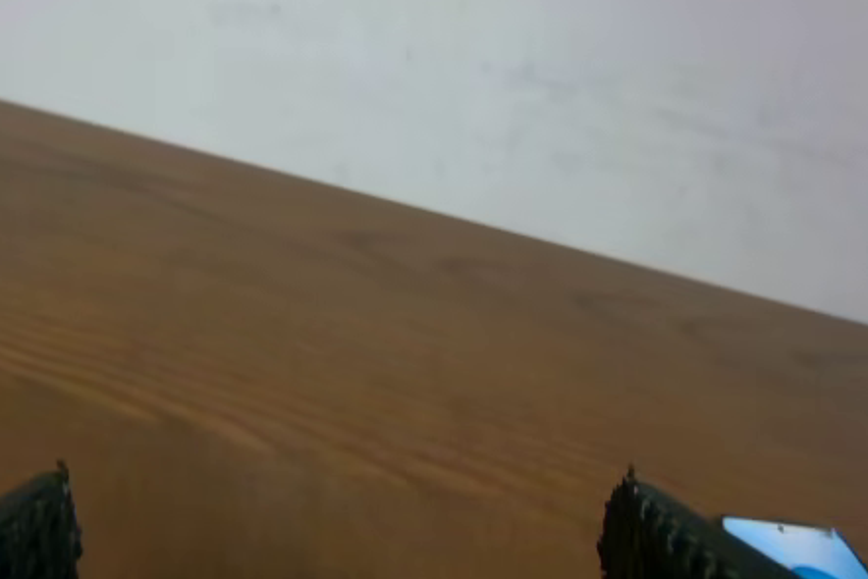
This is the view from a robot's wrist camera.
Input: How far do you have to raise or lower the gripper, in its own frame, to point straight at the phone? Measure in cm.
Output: down: 19.5
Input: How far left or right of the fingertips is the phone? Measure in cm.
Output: right: 24.0
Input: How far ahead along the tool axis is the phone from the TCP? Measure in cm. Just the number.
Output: 16.6
